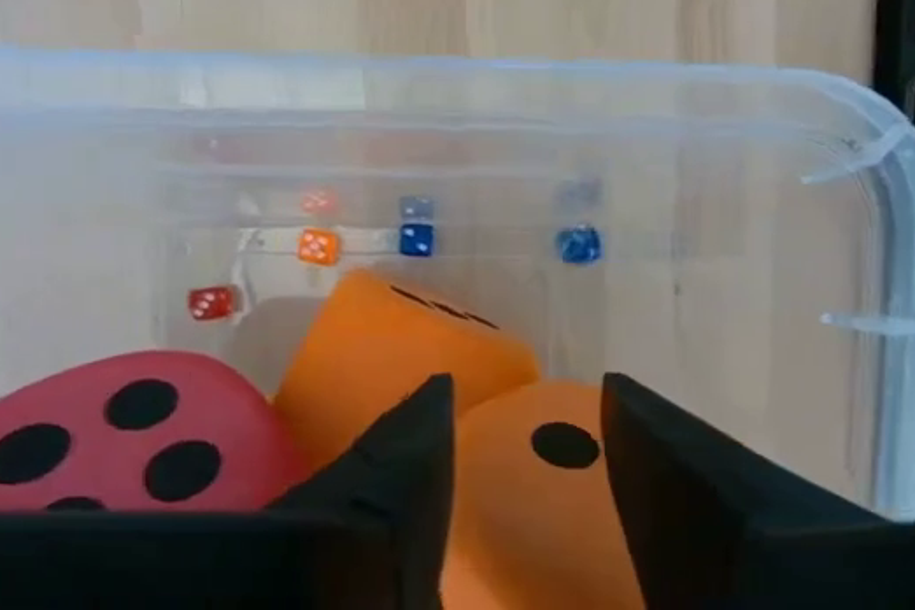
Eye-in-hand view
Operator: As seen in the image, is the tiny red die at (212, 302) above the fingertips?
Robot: yes
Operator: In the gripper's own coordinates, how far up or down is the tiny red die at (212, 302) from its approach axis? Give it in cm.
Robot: 3 down
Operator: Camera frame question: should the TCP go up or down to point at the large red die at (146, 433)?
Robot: down
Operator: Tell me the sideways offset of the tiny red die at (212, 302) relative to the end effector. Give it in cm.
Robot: 13 left
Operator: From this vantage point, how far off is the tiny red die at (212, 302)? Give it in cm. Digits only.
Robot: 25
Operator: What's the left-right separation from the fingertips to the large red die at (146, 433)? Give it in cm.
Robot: 9 left
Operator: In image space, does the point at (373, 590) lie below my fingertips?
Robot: yes
